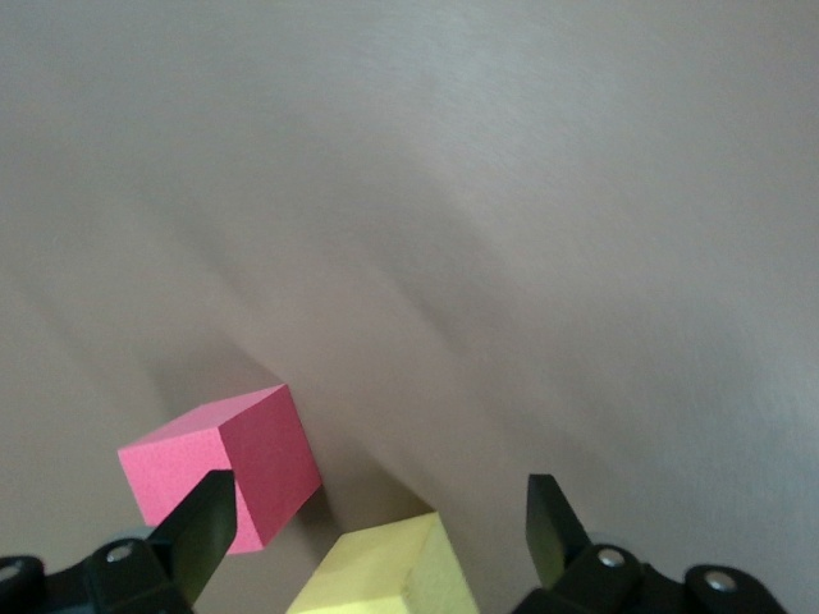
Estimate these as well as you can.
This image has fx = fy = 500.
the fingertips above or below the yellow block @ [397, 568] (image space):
above
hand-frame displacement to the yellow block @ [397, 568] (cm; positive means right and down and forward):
+0.3, +5.8, +5.3
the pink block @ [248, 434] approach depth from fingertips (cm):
7.1
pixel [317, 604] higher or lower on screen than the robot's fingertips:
lower
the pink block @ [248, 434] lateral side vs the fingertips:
left
